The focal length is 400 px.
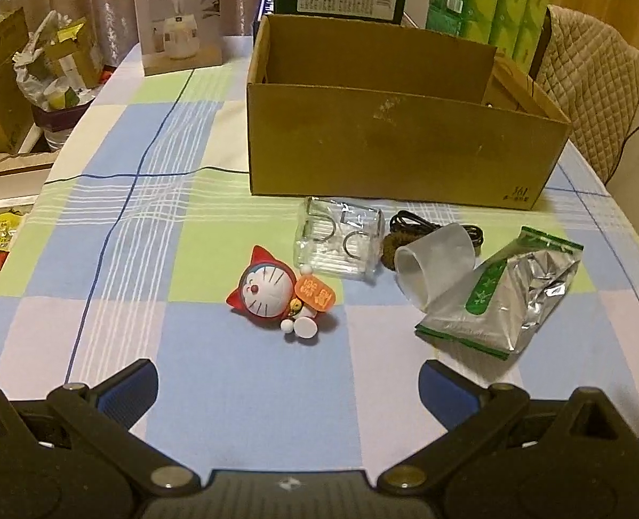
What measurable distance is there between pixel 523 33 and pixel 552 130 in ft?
1.41

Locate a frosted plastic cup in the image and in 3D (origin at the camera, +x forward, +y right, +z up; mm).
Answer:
(436,268), at (320, 97, -7)

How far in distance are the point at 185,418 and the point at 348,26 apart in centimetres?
47.2

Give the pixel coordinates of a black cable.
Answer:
(412,225)

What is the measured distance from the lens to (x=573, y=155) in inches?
21.65

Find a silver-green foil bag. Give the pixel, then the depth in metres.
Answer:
(503, 297), 0.292 metres

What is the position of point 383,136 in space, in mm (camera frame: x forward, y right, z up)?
(349, 59, 111)

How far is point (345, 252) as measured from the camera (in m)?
0.34

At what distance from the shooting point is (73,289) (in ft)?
0.99

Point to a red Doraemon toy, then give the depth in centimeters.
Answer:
[279, 297], 28.0 centimeters

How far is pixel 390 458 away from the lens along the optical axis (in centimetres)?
24.6

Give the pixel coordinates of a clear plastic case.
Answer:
[337,244]

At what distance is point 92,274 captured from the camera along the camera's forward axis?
0.32 metres

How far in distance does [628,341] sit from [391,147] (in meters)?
0.33

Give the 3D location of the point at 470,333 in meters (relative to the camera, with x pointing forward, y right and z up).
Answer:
(0.283, 0.115, -0.055)

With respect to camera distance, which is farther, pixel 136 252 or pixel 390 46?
pixel 390 46

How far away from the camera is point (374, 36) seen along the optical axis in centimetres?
45.9

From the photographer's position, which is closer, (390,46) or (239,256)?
(239,256)

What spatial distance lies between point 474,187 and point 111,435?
0.41 m

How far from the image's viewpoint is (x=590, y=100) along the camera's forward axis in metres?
0.77

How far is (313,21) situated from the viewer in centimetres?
43.9

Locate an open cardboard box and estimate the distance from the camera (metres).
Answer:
(396,153), 0.365 metres

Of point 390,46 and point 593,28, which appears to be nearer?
point 390,46
